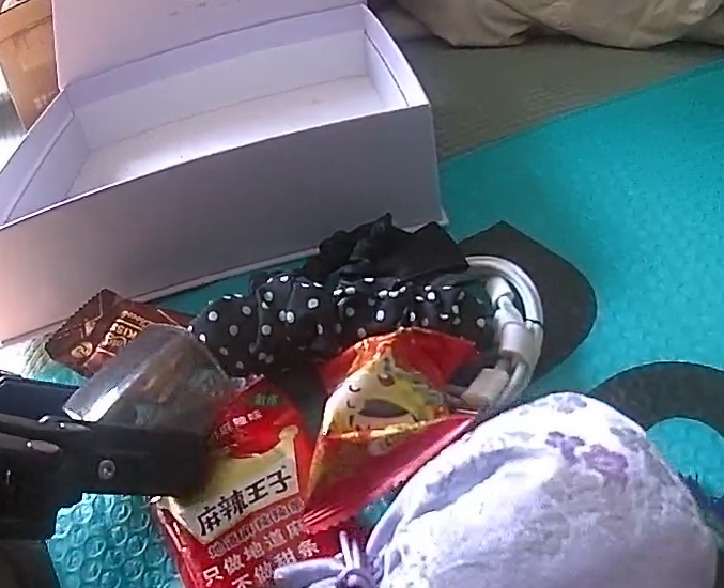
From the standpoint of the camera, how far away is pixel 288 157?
26.4 cm

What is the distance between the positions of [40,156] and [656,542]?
0.407 meters

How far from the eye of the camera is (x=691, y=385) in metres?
0.203

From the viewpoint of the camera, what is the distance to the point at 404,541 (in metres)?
0.095

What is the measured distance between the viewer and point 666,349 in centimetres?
21.7

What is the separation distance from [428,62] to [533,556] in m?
0.449

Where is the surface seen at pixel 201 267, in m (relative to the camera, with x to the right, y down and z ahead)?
(-0.071, -0.013, 0.287)

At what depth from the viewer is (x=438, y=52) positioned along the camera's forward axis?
496mm

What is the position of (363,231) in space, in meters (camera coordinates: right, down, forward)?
(0.000, -0.025, 0.263)

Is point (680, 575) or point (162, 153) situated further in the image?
point (162, 153)

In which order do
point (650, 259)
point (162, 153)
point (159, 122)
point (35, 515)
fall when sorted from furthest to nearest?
point (159, 122) → point (162, 153) → point (650, 259) → point (35, 515)

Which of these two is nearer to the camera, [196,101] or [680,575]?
[680,575]

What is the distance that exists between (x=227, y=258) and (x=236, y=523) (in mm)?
135

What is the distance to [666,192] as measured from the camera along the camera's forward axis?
29.3 cm

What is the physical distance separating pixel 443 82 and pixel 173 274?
24.7 centimetres

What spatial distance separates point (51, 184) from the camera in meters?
0.387

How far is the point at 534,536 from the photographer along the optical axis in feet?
0.286

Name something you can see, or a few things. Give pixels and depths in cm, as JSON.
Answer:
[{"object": "long red snack packet", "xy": [255, 511], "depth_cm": 18.4}, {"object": "lilac embroidered pouch", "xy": [544, 575], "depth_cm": 8.4}]
